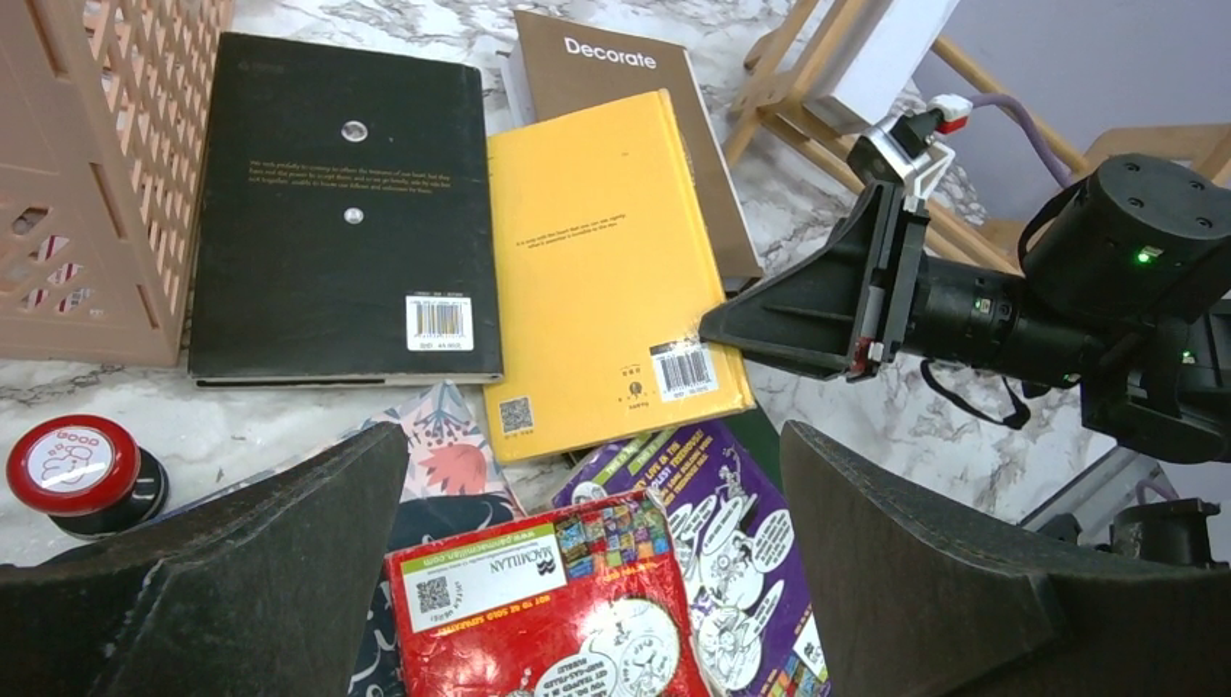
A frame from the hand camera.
A point further along the ray from the red cartoon-cover book at x=540, y=606 past the black book at x=347, y=262 lies on which side of the black book at x=347, y=262, left or right? Answer: left
To help a person at the camera spot the black book at x=347, y=262, should I tell them it's right or left of the red cartoon-cover book at x=540, y=606? Answer: left
